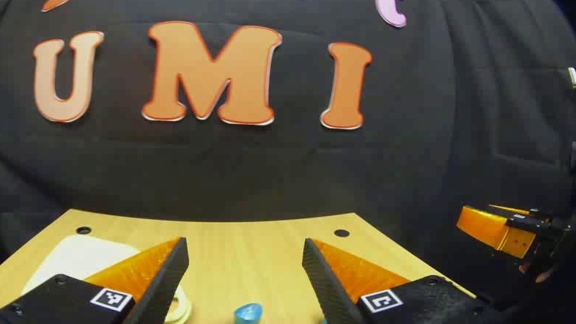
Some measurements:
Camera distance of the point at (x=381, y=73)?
About 64.9 centimeters

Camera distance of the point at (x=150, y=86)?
About 49.8 centimeters

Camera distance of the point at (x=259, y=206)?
About 71.3 centimeters

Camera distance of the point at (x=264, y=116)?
About 61.4 centimeters

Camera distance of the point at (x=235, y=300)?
About 39.5 centimeters

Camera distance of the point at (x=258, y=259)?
About 56.1 centimeters

